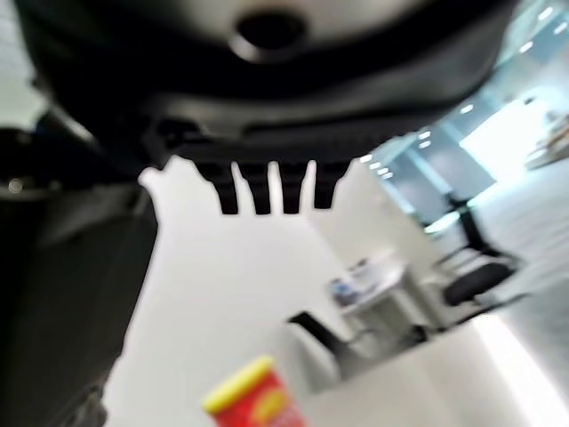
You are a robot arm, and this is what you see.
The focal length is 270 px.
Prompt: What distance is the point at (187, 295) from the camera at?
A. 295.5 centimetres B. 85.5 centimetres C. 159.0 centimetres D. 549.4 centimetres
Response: B. 85.5 centimetres

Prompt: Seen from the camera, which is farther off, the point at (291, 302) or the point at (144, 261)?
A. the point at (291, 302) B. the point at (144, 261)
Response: A. the point at (291, 302)

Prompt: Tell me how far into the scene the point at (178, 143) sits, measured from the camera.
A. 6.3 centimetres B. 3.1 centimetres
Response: A. 6.3 centimetres

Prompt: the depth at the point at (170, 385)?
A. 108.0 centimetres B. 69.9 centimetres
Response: B. 69.9 centimetres

